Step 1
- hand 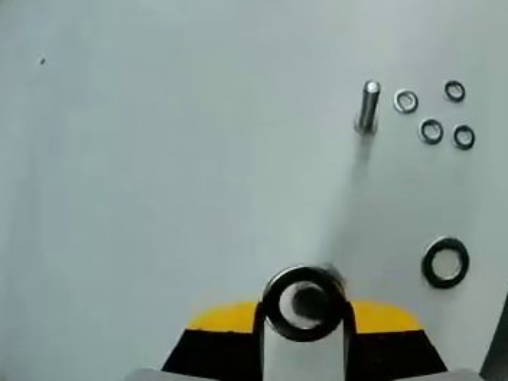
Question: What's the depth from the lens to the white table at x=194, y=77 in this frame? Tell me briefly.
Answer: 25.5 cm.

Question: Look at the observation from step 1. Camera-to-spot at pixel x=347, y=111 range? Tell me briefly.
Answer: Roughly 21.2 cm.

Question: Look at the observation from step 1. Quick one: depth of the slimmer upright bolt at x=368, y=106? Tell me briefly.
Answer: 16.6 cm or so.

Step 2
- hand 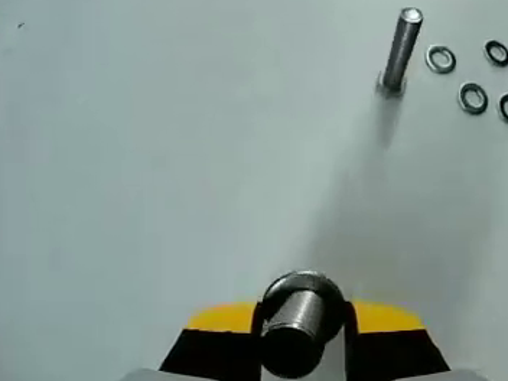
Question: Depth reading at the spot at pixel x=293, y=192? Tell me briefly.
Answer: Maybe 15.1 cm.

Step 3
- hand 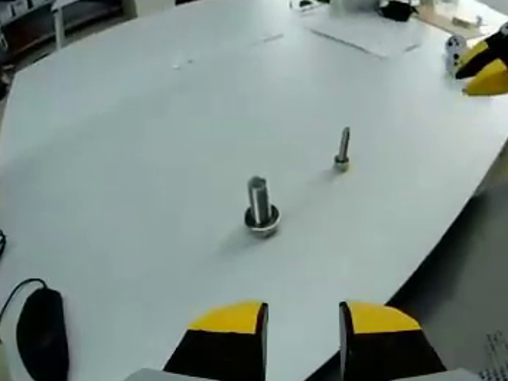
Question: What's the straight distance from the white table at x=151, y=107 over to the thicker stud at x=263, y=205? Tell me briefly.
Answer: Best guess: 33.3 cm.

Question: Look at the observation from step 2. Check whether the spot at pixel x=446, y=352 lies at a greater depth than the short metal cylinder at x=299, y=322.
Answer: yes

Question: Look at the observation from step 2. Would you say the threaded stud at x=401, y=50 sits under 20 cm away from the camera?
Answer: yes

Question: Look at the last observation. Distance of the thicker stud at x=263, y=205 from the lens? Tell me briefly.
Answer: Looks like 29.0 cm.

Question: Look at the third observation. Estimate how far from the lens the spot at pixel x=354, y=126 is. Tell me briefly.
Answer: The camera is 43.2 cm from the spot at pixel x=354, y=126.

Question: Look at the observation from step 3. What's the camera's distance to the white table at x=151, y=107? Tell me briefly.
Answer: About 50.9 cm.

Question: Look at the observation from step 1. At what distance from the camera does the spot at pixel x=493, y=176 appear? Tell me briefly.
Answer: That's 17.2 cm.

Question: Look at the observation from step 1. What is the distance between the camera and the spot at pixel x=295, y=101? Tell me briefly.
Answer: It's about 22.4 cm away.

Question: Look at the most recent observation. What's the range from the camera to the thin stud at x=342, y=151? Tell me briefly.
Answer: 35.8 cm or so.

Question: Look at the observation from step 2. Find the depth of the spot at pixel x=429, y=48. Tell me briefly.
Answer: Maybe 14.1 cm.

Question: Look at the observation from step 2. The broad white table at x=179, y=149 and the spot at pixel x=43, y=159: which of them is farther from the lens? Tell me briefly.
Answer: It would be the spot at pixel x=43, y=159.

